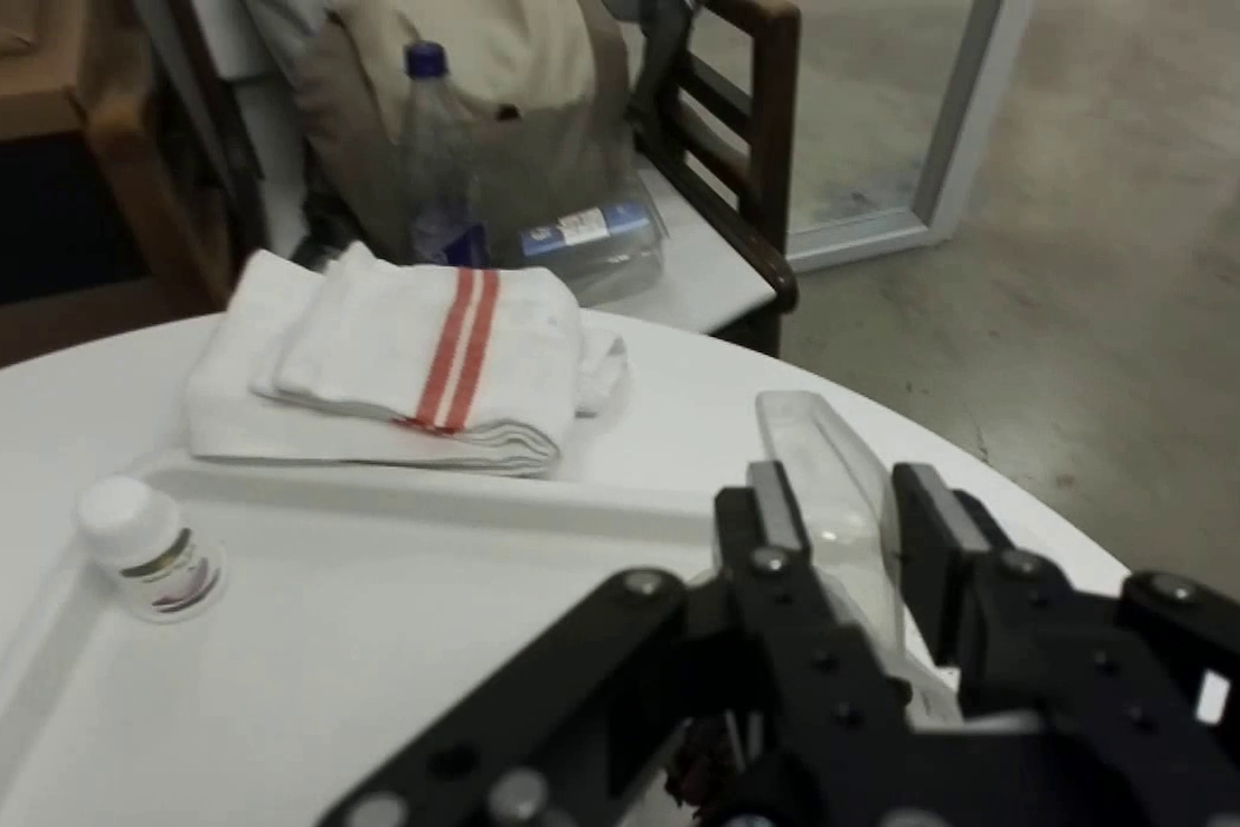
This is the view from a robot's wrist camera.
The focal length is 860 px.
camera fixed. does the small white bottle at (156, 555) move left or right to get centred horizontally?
right

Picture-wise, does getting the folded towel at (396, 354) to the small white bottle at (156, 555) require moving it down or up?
down

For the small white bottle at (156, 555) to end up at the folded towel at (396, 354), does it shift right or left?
right

